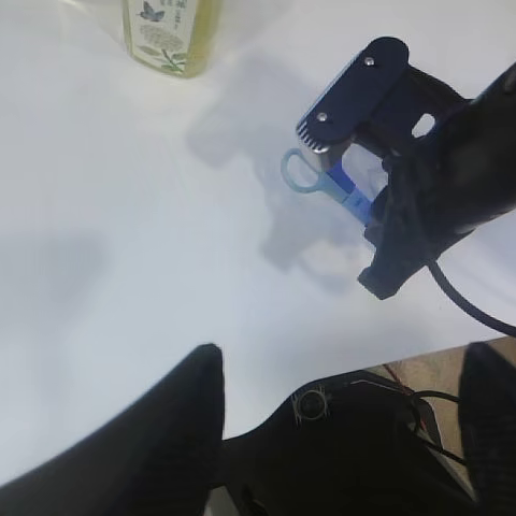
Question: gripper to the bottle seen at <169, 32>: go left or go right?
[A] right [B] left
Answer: [B] left

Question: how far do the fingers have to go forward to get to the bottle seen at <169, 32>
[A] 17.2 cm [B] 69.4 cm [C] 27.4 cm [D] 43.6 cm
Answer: [C] 27.4 cm

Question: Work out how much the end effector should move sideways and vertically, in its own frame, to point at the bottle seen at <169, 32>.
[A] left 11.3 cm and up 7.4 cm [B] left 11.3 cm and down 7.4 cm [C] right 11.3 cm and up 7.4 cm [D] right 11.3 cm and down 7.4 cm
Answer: [A] left 11.3 cm and up 7.4 cm

